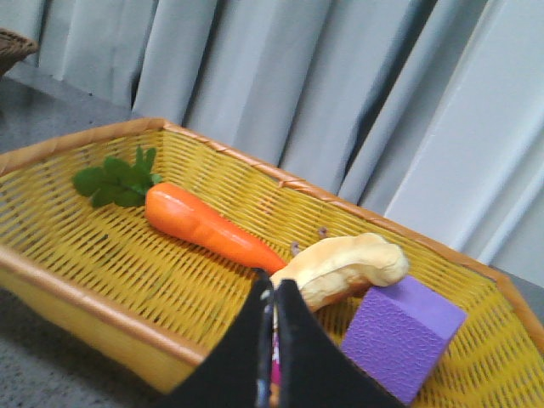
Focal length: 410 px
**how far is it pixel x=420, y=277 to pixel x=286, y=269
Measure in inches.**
Roughly 6.2 inches.

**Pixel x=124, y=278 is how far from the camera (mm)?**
About 295 millimetres.

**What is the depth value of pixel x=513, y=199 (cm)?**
62.8 centimetres.

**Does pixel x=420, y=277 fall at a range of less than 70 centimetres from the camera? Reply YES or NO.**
YES

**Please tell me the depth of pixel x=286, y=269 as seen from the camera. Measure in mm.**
It's 333 millimetres away.

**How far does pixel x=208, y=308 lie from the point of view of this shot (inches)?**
The depth is 11.8 inches.

